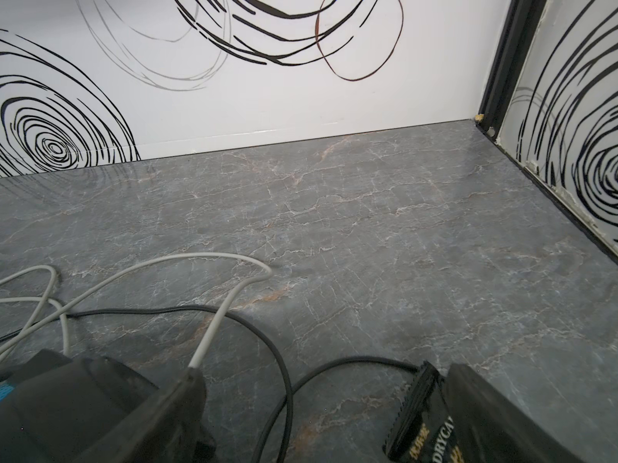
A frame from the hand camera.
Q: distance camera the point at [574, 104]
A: Around 282 millimeters.
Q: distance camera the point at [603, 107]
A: Around 252 millimeters.
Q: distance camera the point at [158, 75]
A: Around 413 millimeters.
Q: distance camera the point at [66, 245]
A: Around 321 millimeters.
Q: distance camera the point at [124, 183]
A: Around 405 millimeters.
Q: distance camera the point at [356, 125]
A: Around 441 millimeters.
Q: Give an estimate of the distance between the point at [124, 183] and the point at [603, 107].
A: ~604 millimeters
